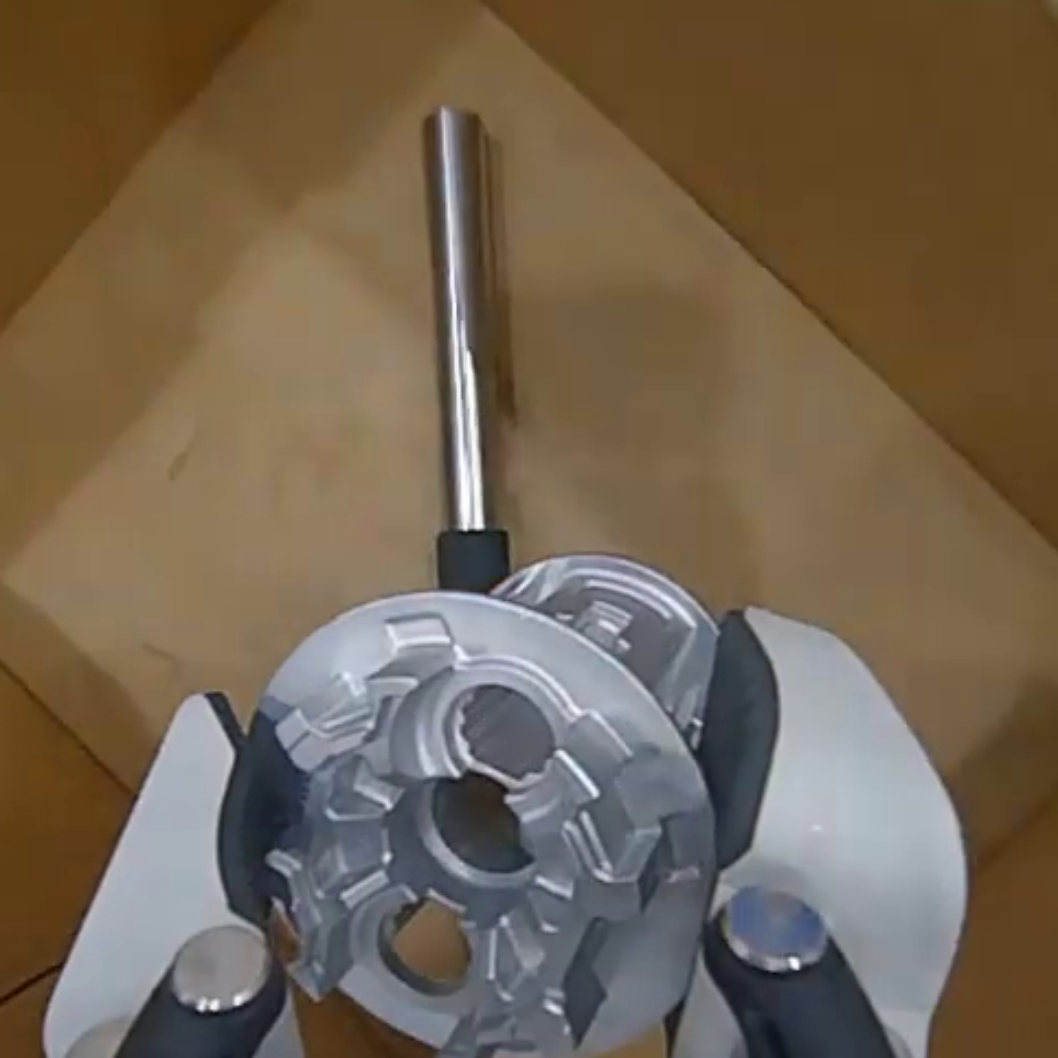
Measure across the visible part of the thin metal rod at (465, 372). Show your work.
Physical span ~ 10.6 cm
Opposite edges: (454, 108), (473, 529)
Span in the image = sqrt((473 - 454)**2 + (529 - 108)**2) = 421 px
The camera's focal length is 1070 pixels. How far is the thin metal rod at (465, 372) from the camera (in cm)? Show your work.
Depth = focal length * physical span / span in the image = 1070 * 10.6 / 421 = 26.9 cm
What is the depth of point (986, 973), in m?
0.24
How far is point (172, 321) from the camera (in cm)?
28.8
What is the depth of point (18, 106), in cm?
23.6
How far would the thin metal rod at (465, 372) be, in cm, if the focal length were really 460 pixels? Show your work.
Depth = focal length * physical span / span in the image = 460 * 10.6 / 421 = 11.6 cm
